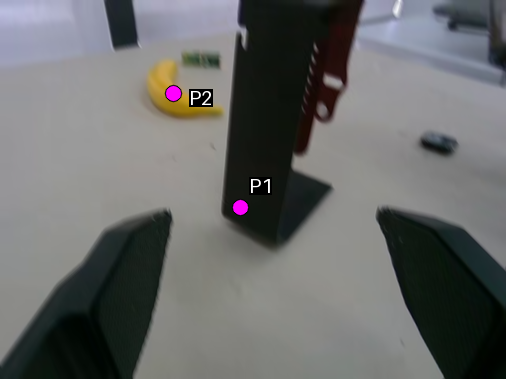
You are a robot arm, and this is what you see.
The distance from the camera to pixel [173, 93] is 0.40 meters.
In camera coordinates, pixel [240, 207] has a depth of 0.23 meters.
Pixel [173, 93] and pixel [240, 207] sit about 0.24 meters from each other.
